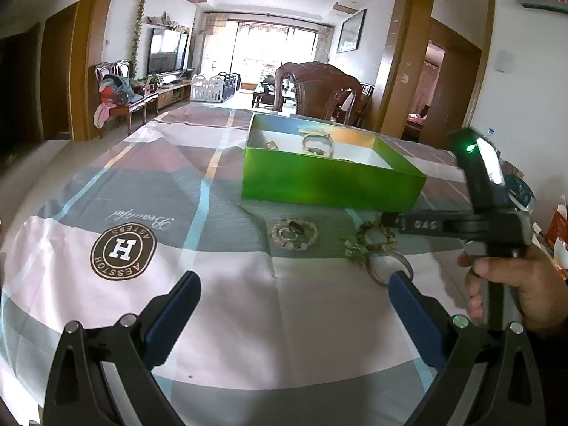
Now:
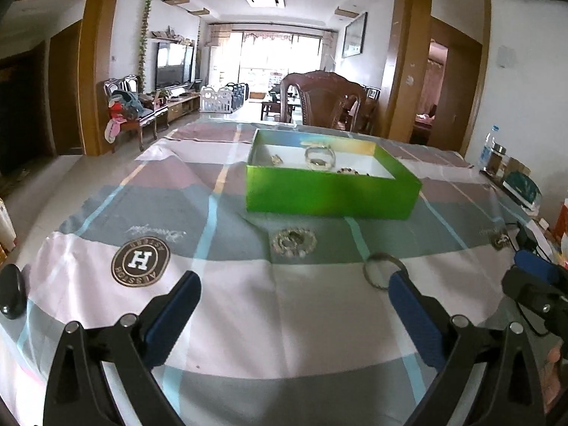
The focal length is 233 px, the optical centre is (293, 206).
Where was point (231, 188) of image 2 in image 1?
[224, 174]
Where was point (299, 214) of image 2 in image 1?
[298, 203]
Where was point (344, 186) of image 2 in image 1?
[346, 175]
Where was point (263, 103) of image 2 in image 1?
[255, 94]
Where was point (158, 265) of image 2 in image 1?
[142, 255]
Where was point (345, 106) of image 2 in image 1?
[339, 100]
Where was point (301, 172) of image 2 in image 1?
[301, 158]
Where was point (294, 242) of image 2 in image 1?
[295, 233]
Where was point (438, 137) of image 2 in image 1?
[428, 137]
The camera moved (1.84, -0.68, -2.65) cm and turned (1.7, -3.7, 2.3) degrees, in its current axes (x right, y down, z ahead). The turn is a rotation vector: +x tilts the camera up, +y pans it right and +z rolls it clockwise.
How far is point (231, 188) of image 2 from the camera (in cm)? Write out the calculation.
Same point in image 1: (224, 174)
Lens distortion: small
With the camera's turn undone = (224, 174) rotated by (-1.7, 3.7, -2.3) degrees = (239, 184)
Shift in x = 239 − 231 = 8 px, too small to triangulate
Depth ≈ 38.5 cm
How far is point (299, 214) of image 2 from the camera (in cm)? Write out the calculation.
Same point in image 1: (298, 203)
Lens distortion: small
With the camera's turn undone = (298, 203) rotated by (-1.7, 3.7, -2.3) degrees = (313, 209)
Shift in x = 313 − 299 = 14 px
Pixels from centre = 313 − 293 = 20 px
Depth = (focal length × move right − pixels from centre × move ahead) ÷ shift = (233 × 1.84 − 20 × (-2.65)) ÷ 14 = (428.72 − (-53)) ÷ 14 = 481.72 ÷ 14 = 34.4 cm
